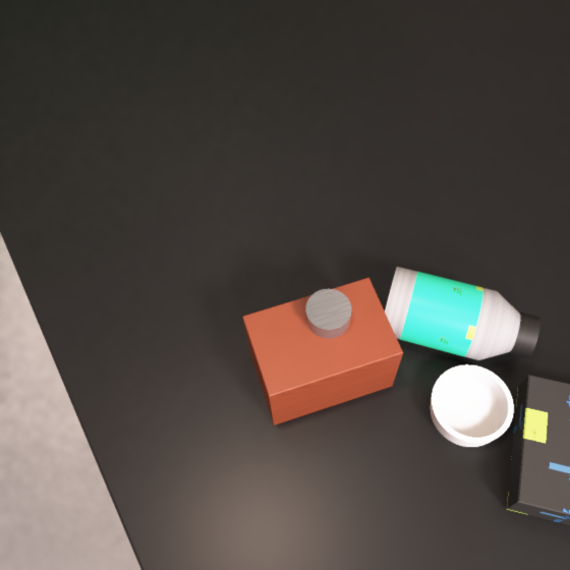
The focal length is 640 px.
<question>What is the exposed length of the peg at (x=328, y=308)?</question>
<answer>14 millimetres.</answer>
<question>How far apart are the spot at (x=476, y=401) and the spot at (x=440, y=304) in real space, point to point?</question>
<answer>75 millimetres.</answer>
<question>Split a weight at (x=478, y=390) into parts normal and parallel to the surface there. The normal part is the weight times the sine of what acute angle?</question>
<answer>90 degrees.</answer>
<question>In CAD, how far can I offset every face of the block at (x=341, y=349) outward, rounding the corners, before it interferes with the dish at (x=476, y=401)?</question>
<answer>27 millimetres.</answer>
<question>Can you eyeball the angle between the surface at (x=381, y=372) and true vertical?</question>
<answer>0 degrees.</answer>
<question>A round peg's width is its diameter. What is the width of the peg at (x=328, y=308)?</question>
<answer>29 millimetres.</answer>
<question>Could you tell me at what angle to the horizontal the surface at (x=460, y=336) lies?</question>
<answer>56 degrees.</answer>
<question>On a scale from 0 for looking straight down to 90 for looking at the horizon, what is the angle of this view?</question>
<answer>29 degrees.</answer>
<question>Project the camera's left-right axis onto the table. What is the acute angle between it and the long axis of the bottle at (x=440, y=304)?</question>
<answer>18 degrees.</answer>
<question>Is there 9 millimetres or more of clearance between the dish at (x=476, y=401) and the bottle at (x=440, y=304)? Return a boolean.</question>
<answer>False</answer>
